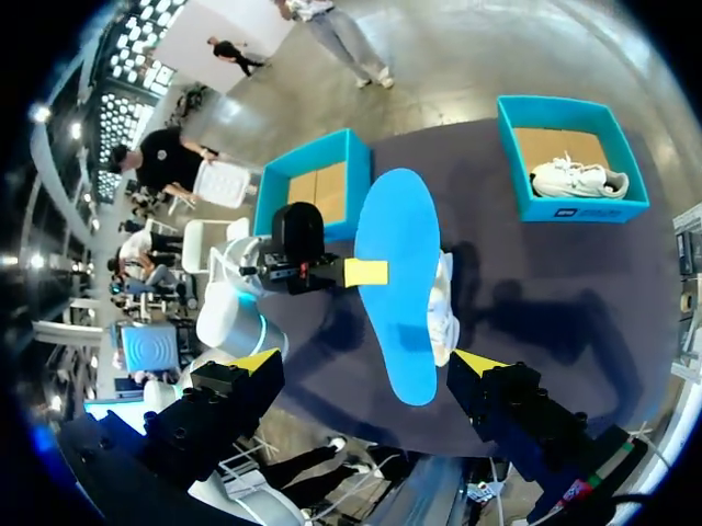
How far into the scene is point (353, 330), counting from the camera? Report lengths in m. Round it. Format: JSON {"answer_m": 0.65}
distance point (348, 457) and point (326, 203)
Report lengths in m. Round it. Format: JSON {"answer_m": 1.87}
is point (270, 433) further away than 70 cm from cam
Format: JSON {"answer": true}
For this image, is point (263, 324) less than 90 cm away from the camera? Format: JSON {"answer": true}
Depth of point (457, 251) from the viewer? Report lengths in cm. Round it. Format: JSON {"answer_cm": 54}
